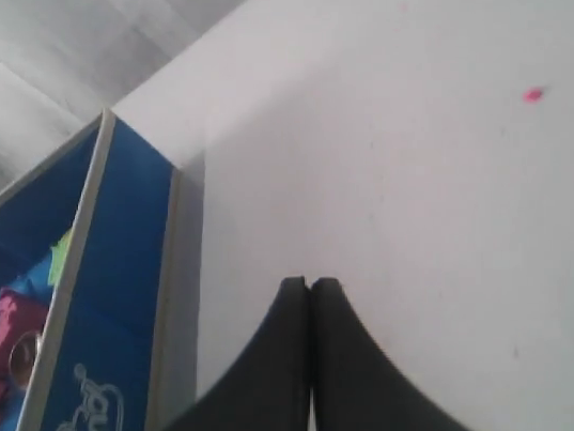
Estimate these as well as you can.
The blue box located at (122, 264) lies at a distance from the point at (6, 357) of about 17.3 centimeters.
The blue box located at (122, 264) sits 40.8 centimeters from the camera.
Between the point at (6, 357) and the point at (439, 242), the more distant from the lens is the point at (6, 357).
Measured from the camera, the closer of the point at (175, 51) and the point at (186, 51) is the point at (186, 51).
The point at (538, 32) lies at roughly 32.3 centimeters from the camera.
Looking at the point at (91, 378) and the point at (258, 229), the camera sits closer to the point at (91, 378).
